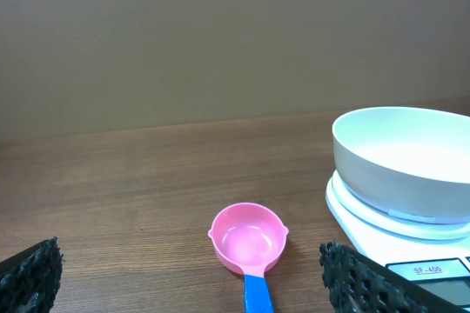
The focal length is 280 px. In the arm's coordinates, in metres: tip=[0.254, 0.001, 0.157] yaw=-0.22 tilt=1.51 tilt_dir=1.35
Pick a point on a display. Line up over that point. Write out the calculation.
Display: at (456, 290)
Where the gripper would land: below the picture
Error right in the picture ≈ 0.199 m
Error up in the picture ≈ 0.080 m
Picture right, in the arm's axes = (cos(yaw), sin(yaw)) = (cos(-0.22), sin(-0.22)) = (0.976, -0.218)
Picture up, in the arm's axes = (-sin(yaw), cos(yaw)) = (0.218, 0.976)
Move = error right × picture right + error up × picture up = 0.199 × (0.976, -0.218) + 0.080 × (0.218, 0.976) = (0.212, 0.035) m
Goal = tip + move = (0.254, 0.001) + (0.212, 0.035) = (0.466, 0.036) m
Length of the move = √(0.212² + 0.035²) = 0.215 m
Lined up to begin with (within 0.02 m)? 0.215 ≥ 0.02, so no
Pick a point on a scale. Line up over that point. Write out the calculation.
Scale: at (427, 251)
Where the gripper would land: below the picture
Error right in the picture ≈ 0.200 m
Error up in the picture ≈ 0.117 m
Picture right, in the arm's axes = (cos(yaw), sin(yaw)) = (cos(-0.22), sin(-0.22)) = (0.976, -0.218)
Picture up, in the arm's axes = (-sin(yaw), cos(yaw)) = (0.218, 0.976)
Move = error right × picture right + error up × picture up = 0.200 × (0.976, -0.218) + 0.117 × (0.218, 0.976) = (0.221, 0.071) m
Goal = tip + move = (0.254, 0.001) + (0.221, 0.071) = (0.475, 0.072) m
Length of the move = √(0.221² + 0.071²) = 0.232 m
Lined up to begin with (within 0.02 m)? 0.232 ≥ 0.02, so no
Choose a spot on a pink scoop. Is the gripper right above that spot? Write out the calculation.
Pink scoop: at (247, 234)
Where the gripper would land: below the picture
Error right in the picture ≈ 0.039 m
Error up in the picture ≈ 0.164 m
Picture right, in the arm's axes = (cos(yaw), sin(yaw)) = (cos(-0.22), sin(-0.22)) = (0.976, -0.218)
Picture up, in the arm's axes = (-sin(yaw), cos(yaw)) = (0.218, 0.976)
Move = error right × picture right + error up × picture up = 0.039 × (0.976, -0.218) + 0.164 × (0.218, 0.976) = (0.074, 0.152) m
Goal = tip + move = (0.254, 0.001) + (0.074, 0.152) = (0.328, 0.153) m
Length of the move = √(0.074² + 0.152²) = 0.169 m
Lined up (within 0.02 m)? 0.169 ≥ 0.02, so no
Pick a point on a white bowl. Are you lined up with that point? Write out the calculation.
White bowl: at (406, 147)
Where the gripper would land: below the picture
Error right in the picture ≈ 0.257 m
Error up in the picture ≈ 0.253 m
Picture right, in the arm's axes = (cos(yaw), sin(yaw)) = (cos(-0.22), sin(-0.22)) = (0.976, -0.218)
Picture up, in the arm's axes = (-sin(yaw), cos(yaw)) = (0.218, 0.976)
Move = error right × picture right + error up × picture up = 0.257 × (0.976, -0.218) + 0.253 × (0.218, 0.976) = (0.306, 0.191) m
Goal = tip + move = (0.254, 0.001) + (0.306, 0.191) = (0.560, 0.192) m
Length of the move = √(0.306² + 0.191²) = 0.361 m
Lined up (within 0.02 m)? 0.361 ≥ 0.02, so no
